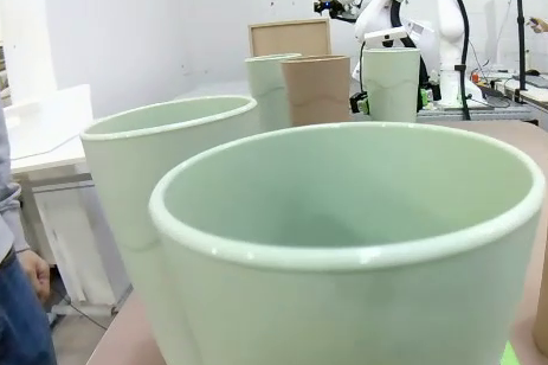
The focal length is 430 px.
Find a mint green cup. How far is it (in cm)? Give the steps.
Position in the image: (391, 70)
Opposite edges: (365, 84), (418, 84)
Span in pixels = 418 - 365 = 53 px
Actual span ≈ 8.0 cm
Depth = focal length × actual span / span in pixels = 430 × 8.0 / 53 = 64.9 cm
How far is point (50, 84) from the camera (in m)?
1.552
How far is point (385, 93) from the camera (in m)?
0.612
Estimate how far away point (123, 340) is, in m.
0.289
